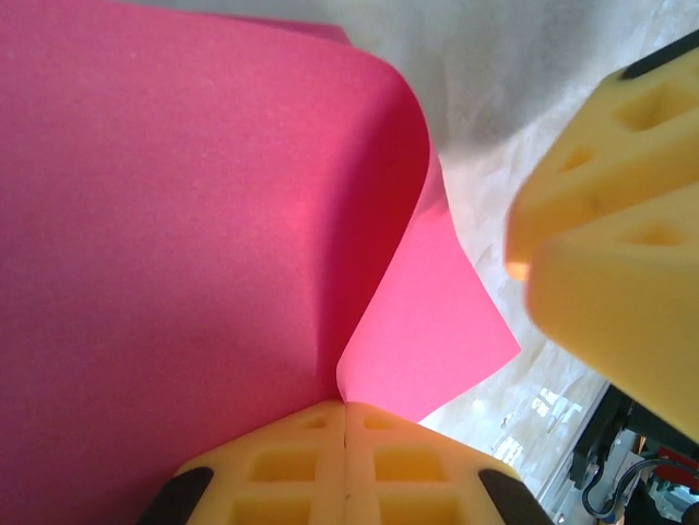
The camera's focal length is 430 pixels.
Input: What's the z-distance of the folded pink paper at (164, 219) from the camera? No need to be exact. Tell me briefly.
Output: About 0.06 m from the camera.
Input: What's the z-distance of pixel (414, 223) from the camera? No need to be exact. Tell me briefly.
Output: About 0.09 m from the camera.
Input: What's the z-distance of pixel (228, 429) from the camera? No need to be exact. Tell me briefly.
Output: About 0.07 m from the camera.
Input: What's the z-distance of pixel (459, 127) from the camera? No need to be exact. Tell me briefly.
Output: About 0.09 m from the camera.
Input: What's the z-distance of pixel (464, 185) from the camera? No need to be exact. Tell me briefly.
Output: About 0.10 m from the camera.
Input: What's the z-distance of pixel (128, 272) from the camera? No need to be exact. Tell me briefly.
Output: About 0.06 m from the camera.
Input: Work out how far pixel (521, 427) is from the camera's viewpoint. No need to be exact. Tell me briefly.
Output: Depth: 0.21 m.
